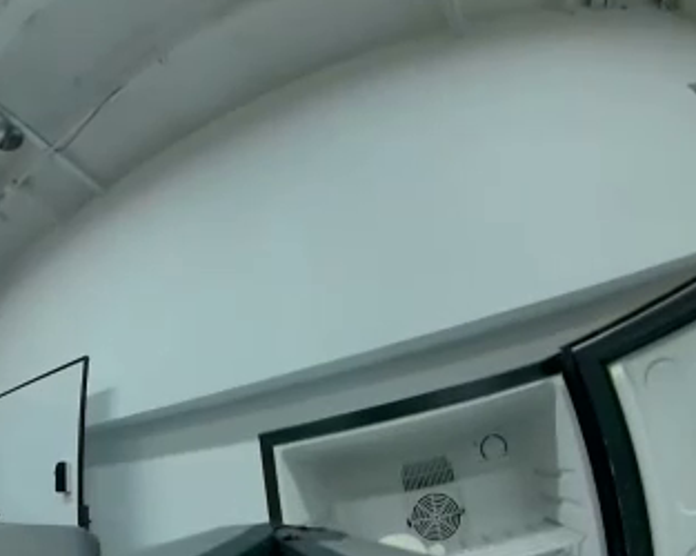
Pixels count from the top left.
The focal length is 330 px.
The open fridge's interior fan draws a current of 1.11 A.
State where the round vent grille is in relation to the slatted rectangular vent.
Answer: below it
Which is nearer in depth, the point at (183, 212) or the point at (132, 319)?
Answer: the point at (132, 319)
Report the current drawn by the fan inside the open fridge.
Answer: 1.11 A
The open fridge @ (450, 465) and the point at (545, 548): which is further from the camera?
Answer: the open fridge @ (450, 465)
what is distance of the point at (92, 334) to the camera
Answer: around 123.8 cm
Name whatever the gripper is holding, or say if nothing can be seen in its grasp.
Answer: nothing visible
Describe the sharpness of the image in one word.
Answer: soft
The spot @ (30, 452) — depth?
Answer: around 82.3 cm
